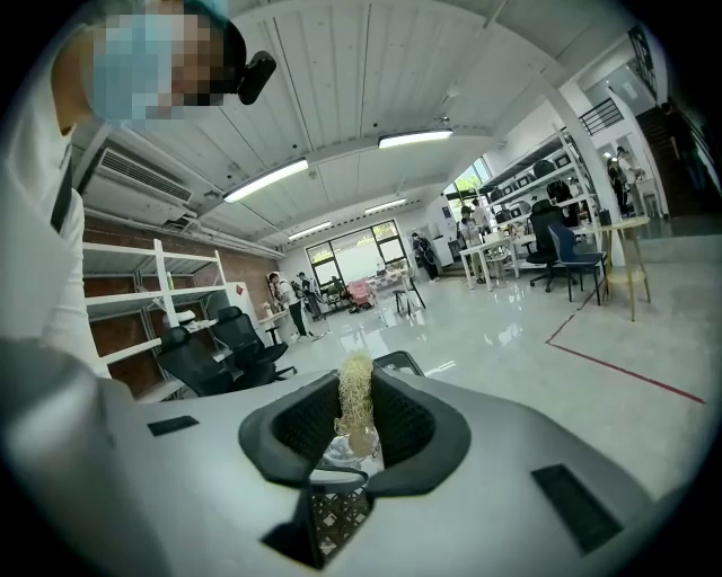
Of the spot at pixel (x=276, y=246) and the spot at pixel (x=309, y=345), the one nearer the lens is the spot at pixel (x=309, y=345).
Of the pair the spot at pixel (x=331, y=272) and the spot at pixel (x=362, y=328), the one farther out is the spot at pixel (x=331, y=272).
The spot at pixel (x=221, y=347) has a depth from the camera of 2.03 m.
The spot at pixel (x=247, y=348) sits 1.37 m from the camera.
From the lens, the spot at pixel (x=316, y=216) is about 3.94 m away.
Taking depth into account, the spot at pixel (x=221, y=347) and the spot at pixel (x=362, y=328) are 2.35 m apart.
